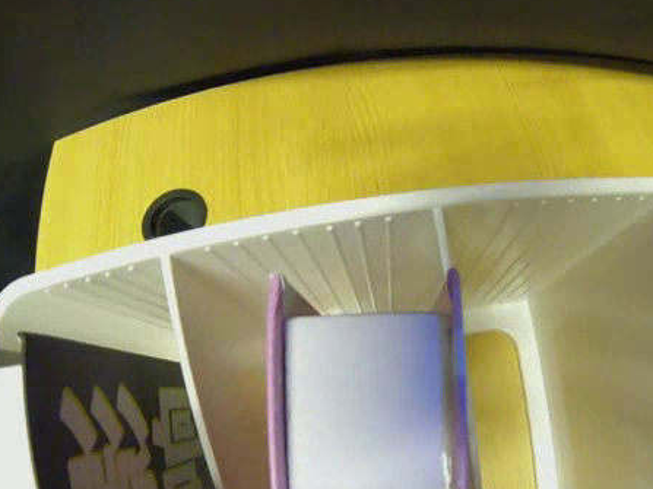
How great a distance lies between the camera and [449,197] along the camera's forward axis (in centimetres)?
15.2

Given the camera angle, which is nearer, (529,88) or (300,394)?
(300,394)

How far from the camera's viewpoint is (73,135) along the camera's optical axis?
1.270 feet

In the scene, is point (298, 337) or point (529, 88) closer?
point (298, 337)

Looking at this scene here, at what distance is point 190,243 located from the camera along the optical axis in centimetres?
15.2

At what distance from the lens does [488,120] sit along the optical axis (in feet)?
1.164

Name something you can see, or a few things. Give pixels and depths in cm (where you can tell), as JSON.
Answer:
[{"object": "bookshelf", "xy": [612, 308], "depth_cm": 20.0}, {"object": "dark book", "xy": [130, 469]}, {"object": "counter", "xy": [379, 133], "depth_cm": 35.5}]

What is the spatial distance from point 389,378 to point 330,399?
0.045ft

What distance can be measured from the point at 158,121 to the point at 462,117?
9.76 inches

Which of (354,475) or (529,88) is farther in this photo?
(529,88)

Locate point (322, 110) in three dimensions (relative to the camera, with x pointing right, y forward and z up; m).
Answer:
(-0.006, 0.366, 0.125)

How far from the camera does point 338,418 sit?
0.302ft

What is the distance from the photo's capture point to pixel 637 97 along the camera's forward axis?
1.185ft

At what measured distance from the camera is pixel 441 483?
0.272ft

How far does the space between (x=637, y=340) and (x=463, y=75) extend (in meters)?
0.292

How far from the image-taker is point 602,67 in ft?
1.225

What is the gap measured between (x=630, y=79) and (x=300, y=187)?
34.2cm

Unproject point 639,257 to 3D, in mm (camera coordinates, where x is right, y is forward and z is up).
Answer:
(136, 175, 2)
